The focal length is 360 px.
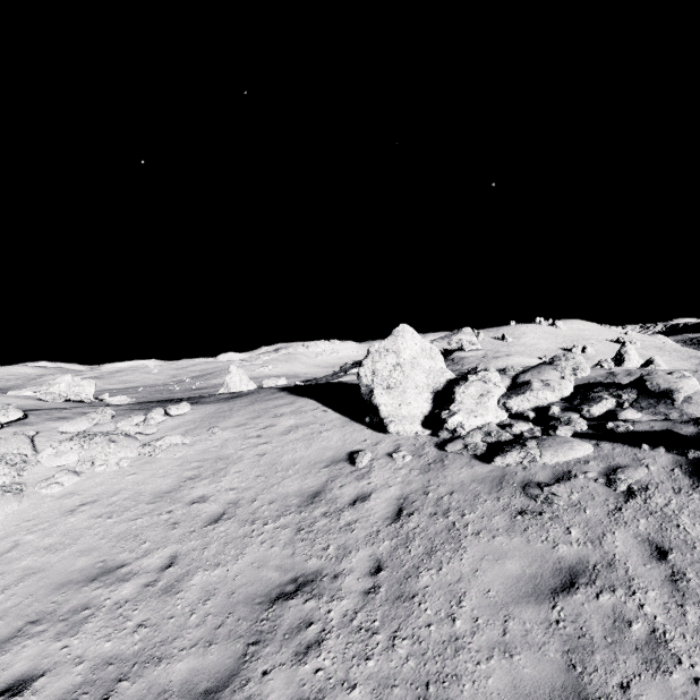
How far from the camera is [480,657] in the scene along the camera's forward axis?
4.42 m

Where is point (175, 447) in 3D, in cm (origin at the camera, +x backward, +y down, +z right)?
(-1201, 328, -577)

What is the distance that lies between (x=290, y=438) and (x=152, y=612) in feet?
20.1

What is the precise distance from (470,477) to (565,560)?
2661 millimetres

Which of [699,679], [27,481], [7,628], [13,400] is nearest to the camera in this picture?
[699,679]

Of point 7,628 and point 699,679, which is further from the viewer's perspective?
point 7,628

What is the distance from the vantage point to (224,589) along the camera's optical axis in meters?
6.30

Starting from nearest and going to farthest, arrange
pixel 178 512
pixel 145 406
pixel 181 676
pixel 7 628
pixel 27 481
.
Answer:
pixel 181 676
pixel 7 628
pixel 178 512
pixel 27 481
pixel 145 406

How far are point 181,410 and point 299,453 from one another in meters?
7.37

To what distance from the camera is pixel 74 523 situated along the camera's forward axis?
8.75 meters

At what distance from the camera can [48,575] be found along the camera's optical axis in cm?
718

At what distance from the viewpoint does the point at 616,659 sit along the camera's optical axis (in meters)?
4.07

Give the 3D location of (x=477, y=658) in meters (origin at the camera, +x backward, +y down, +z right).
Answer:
(-4.42, 3.77, 1.55)

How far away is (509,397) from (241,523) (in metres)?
7.83

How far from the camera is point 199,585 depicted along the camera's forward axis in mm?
6498

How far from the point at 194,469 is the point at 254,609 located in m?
5.79

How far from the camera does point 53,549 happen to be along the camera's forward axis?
7918mm

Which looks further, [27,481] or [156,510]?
[27,481]

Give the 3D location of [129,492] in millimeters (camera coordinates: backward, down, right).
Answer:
(-9855, 3887, -5960)

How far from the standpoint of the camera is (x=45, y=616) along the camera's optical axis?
625 centimetres

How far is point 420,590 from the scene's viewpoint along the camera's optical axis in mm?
5524

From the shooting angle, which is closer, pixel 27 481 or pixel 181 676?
pixel 181 676

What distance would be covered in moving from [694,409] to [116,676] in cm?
1155
